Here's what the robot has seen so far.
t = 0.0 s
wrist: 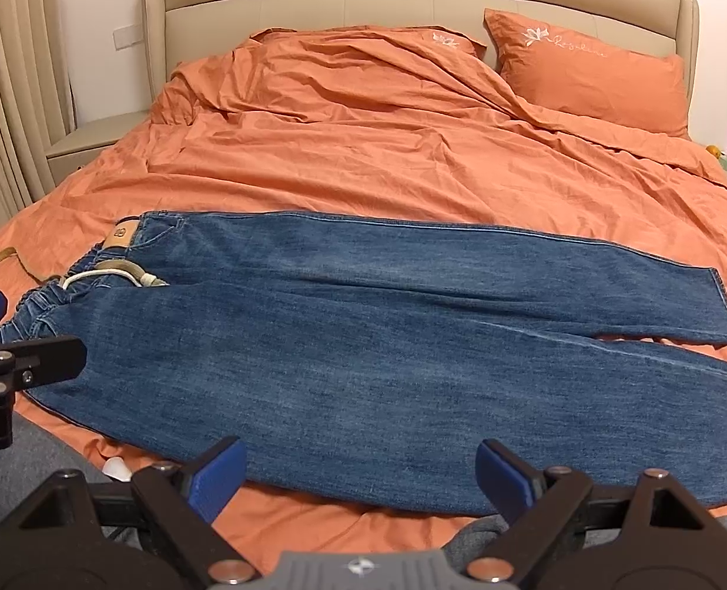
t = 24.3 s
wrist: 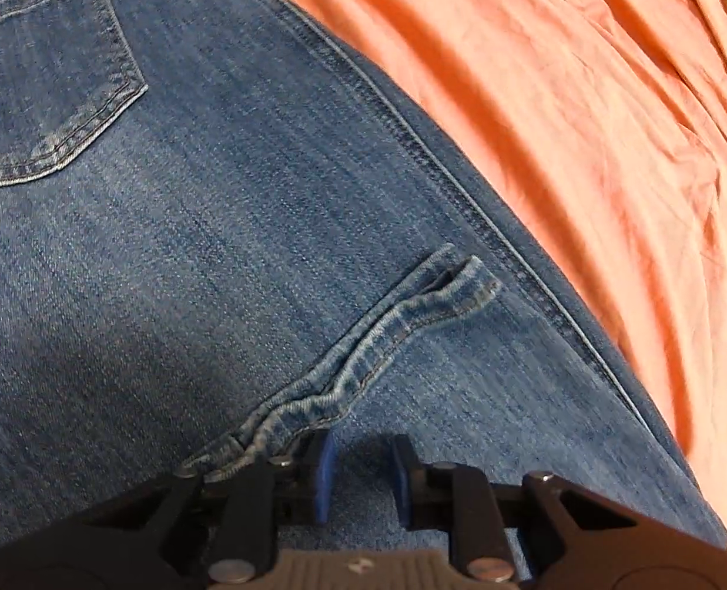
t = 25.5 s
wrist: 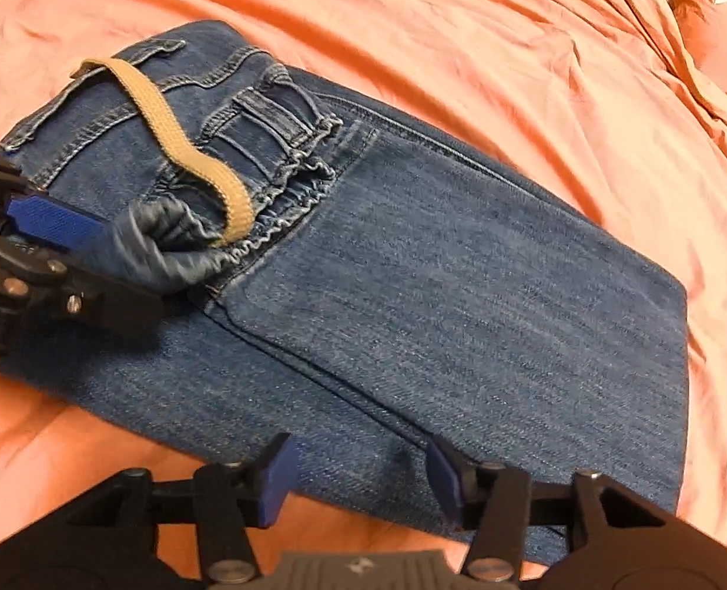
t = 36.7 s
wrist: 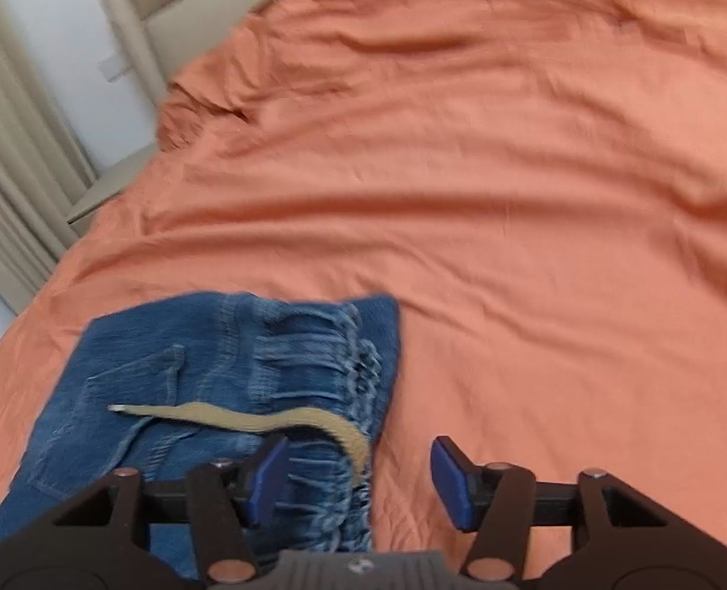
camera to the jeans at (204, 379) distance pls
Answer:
23.5 cm
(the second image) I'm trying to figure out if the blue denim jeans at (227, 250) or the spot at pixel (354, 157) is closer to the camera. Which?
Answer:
the blue denim jeans at (227, 250)
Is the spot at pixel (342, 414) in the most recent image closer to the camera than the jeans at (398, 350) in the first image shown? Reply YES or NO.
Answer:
YES
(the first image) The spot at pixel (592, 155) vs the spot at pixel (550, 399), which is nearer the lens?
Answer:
the spot at pixel (550, 399)
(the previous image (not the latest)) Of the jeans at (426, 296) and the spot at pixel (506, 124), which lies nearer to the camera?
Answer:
the jeans at (426, 296)
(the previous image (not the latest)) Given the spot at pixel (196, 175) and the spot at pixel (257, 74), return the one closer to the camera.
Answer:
the spot at pixel (196, 175)
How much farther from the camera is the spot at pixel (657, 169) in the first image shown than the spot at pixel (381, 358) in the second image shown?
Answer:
66.8 cm
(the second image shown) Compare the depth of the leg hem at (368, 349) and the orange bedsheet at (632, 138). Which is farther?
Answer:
the orange bedsheet
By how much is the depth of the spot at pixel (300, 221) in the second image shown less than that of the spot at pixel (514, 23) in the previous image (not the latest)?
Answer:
29.1 cm
